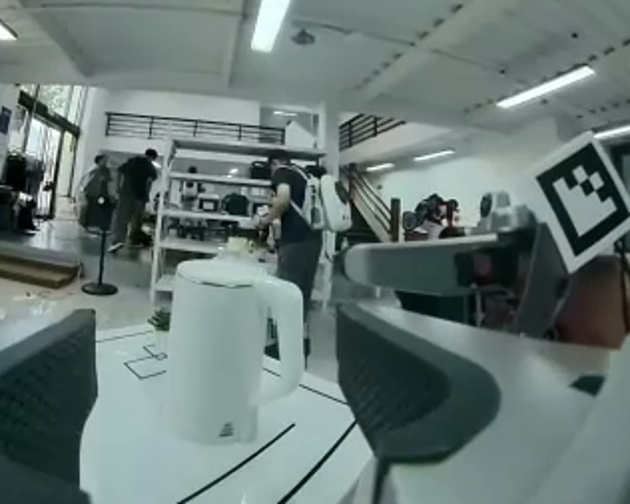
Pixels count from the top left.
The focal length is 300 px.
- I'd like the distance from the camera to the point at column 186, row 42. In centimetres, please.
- The depth is 240.0 centimetres.
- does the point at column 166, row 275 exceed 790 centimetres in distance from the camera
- No
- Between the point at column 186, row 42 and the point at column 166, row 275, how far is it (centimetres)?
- Roughly 274.1 centimetres.
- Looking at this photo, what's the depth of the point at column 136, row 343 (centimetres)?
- I'd say 59.1 centimetres.
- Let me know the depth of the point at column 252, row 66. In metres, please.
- It's about 3.072 metres away.
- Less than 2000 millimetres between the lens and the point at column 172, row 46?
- No
